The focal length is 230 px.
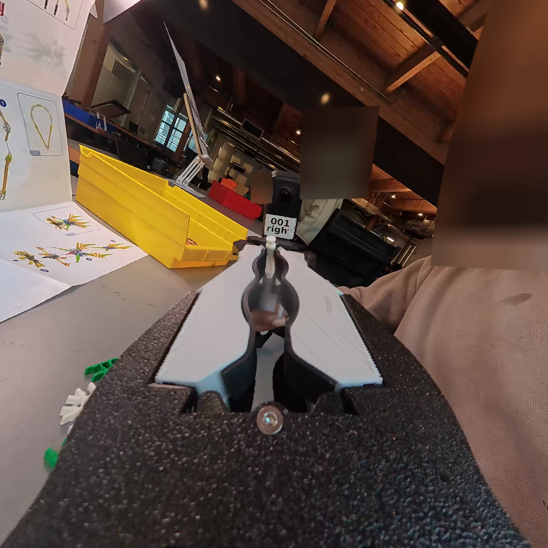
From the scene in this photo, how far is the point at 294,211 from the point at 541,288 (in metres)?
0.25

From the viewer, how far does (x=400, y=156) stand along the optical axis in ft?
13.33

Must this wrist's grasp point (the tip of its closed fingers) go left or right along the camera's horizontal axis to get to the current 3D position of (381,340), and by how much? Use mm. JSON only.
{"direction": "right", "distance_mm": 36}

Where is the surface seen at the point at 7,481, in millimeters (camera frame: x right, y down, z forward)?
(-126, 98, 109)

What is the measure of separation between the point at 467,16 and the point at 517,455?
153.49 inches

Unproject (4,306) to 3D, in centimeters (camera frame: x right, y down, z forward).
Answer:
(-21.7, 2.6, 18.5)

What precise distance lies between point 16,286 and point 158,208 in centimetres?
21.1

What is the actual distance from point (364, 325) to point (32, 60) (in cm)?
44.5

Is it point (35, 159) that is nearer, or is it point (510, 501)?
point (510, 501)

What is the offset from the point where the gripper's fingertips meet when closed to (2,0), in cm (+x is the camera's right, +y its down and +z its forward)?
(-25.7, -24.5, 6.5)

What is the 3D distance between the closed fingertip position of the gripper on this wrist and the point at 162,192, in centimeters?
58.6

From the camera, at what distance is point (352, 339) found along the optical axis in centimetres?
7.7

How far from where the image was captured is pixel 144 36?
13.858 feet

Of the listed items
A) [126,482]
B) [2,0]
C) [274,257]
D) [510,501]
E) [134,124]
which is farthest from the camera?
[134,124]

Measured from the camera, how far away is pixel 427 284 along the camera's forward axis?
320 millimetres

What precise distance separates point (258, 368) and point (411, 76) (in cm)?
473.3

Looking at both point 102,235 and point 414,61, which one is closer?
point 102,235

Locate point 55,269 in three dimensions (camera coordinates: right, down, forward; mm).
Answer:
(-240, -5, 252)

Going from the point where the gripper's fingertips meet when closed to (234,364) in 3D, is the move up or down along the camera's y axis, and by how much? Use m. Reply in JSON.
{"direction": "down", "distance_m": 0.041}

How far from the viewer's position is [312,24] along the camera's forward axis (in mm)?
3211

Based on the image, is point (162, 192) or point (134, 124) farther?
point (134, 124)

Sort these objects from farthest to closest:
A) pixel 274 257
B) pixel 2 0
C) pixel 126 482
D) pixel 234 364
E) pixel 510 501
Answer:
pixel 2 0
pixel 510 501
pixel 274 257
pixel 234 364
pixel 126 482

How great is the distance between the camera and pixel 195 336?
3.03 inches

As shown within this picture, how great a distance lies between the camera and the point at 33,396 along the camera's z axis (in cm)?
14.2

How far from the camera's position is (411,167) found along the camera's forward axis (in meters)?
4.13

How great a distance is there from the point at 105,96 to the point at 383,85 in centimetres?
462.1

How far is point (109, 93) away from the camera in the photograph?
4.02m
